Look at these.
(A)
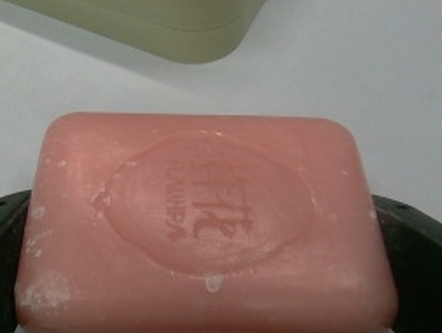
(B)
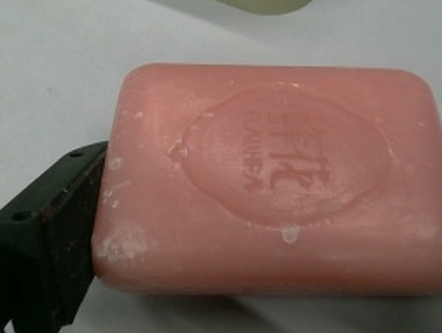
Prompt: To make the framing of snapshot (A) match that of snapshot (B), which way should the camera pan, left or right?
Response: left

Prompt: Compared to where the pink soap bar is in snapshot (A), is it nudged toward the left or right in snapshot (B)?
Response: right

